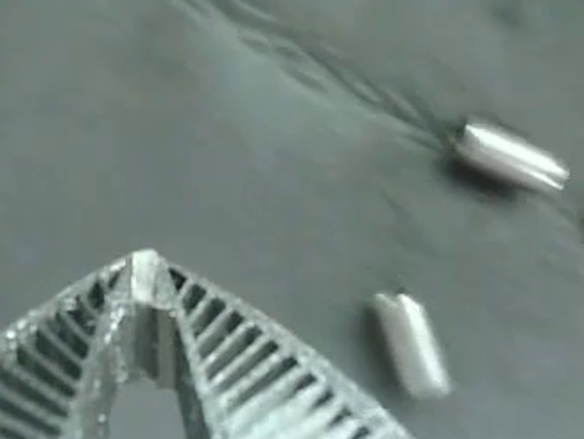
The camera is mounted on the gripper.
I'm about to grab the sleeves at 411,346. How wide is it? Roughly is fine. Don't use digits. sixteen millimetres
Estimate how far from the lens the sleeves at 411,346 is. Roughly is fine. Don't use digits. two hundred sixty-nine millimetres
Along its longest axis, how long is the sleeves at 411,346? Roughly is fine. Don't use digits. thirty-six millimetres
